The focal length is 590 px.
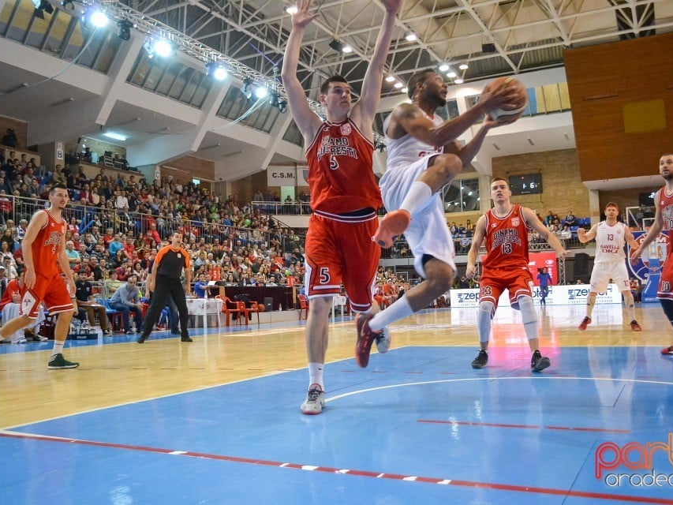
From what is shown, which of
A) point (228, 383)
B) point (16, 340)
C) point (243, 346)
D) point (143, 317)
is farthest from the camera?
point (143, 317)

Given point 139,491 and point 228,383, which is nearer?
point 139,491

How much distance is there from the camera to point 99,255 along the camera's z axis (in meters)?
17.0

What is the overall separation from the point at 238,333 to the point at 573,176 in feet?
99.1

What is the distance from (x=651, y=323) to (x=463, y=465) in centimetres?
1108

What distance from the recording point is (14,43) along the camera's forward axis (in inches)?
785

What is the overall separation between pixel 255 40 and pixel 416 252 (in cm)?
2539

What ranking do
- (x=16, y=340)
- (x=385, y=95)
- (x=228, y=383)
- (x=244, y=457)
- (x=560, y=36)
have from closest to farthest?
(x=244, y=457)
(x=228, y=383)
(x=16, y=340)
(x=560, y=36)
(x=385, y=95)

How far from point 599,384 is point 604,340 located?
420cm

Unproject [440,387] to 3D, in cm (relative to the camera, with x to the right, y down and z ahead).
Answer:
(82, 106, 463)

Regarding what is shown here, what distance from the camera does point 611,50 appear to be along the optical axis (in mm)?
26357

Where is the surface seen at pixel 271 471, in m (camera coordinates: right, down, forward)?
(-0.27, 0.91, 2.46)

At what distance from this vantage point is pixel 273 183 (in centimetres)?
3711

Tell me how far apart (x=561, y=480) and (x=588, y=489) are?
4.7 inches

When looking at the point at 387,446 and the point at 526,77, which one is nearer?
the point at 387,446

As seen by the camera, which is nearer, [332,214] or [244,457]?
[244,457]

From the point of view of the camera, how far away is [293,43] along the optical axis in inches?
167

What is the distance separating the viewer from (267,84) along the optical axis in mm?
24007

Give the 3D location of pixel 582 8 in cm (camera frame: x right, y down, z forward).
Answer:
(1059, -1050, 2523)

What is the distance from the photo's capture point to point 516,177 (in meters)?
38.6

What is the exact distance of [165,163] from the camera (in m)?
31.5

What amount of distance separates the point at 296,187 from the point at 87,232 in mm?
20515

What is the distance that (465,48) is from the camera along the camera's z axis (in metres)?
29.6
